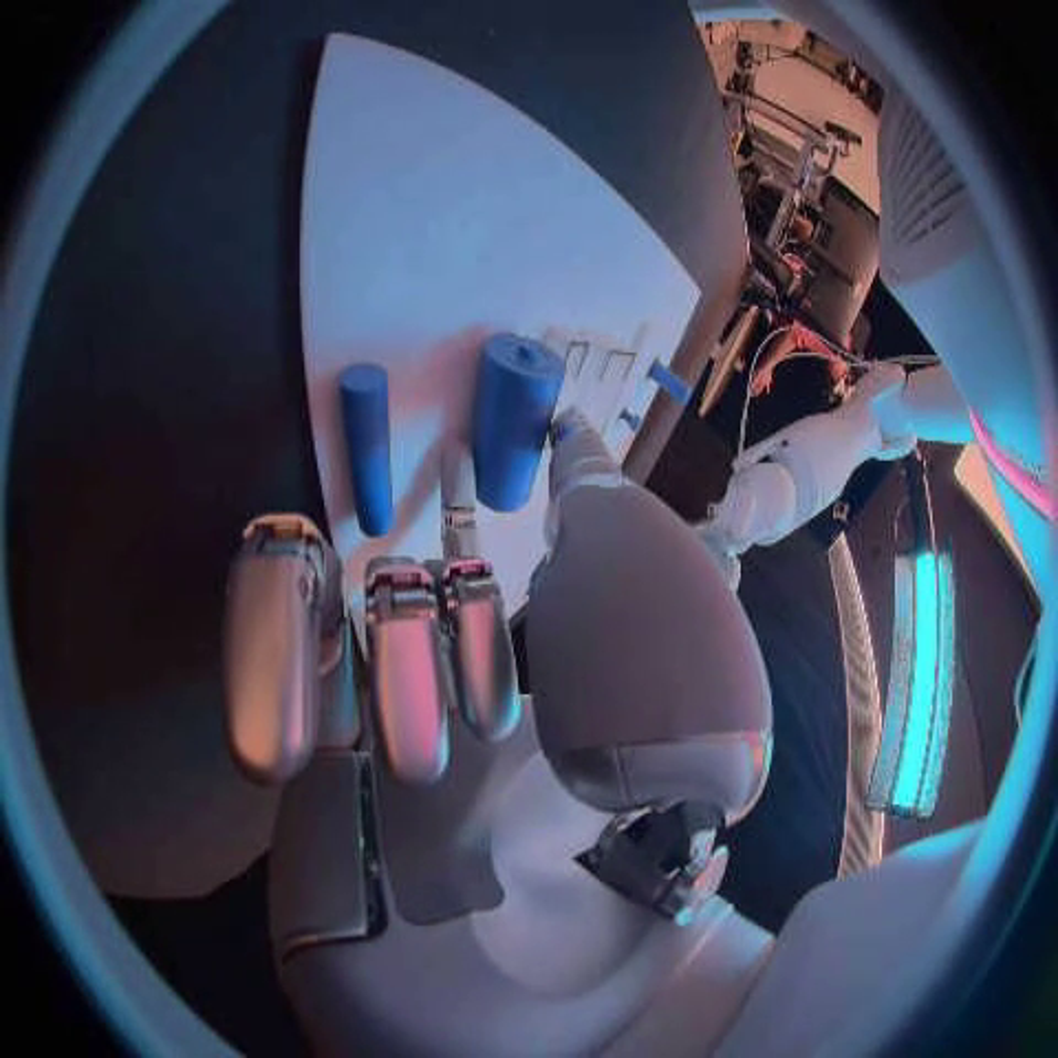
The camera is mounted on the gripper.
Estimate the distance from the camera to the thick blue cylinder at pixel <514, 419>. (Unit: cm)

It's roughly 11 cm from the lens.

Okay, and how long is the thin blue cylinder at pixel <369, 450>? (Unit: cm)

Roughly 5 cm at its longest.

